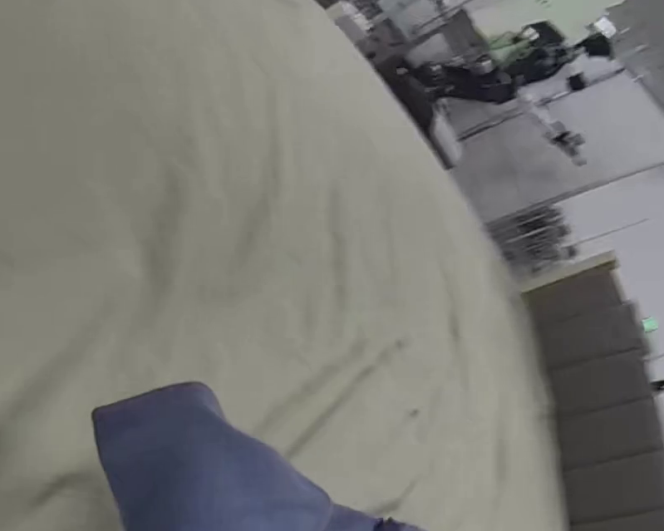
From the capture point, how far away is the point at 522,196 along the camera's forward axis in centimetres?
317.5

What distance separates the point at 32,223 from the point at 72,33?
0.159 metres

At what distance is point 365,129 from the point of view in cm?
70.2

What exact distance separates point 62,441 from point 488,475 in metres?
0.583

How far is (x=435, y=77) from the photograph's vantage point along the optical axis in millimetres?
2706

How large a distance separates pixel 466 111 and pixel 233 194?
4.052 m

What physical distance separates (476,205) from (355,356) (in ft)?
10.585

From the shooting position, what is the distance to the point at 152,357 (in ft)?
0.670

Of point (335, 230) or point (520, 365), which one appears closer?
point (335, 230)

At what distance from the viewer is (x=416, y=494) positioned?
38.3cm

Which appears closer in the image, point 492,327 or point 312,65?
point 312,65

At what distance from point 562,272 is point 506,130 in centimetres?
233.0

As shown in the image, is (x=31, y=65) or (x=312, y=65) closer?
(x=31, y=65)

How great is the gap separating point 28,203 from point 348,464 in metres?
0.258

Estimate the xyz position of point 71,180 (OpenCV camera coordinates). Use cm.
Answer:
(-12.3, -4.8, 20.8)

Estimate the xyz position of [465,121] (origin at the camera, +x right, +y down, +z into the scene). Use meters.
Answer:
(1.148, -1.233, 3.900)

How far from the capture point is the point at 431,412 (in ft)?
1.563

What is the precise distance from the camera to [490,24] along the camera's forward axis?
12.338 ft

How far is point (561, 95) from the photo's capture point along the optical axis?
344.7 centimetres

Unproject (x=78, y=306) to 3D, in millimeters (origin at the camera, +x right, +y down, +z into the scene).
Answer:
(-107, 14, 182)

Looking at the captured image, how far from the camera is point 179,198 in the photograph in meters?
0.273

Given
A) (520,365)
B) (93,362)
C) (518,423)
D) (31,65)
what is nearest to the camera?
(93,362)

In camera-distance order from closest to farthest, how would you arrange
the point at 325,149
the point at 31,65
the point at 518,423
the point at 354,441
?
the point at 31,65 → the point at 354,441 → the point at 325,149 → the point at 518,423
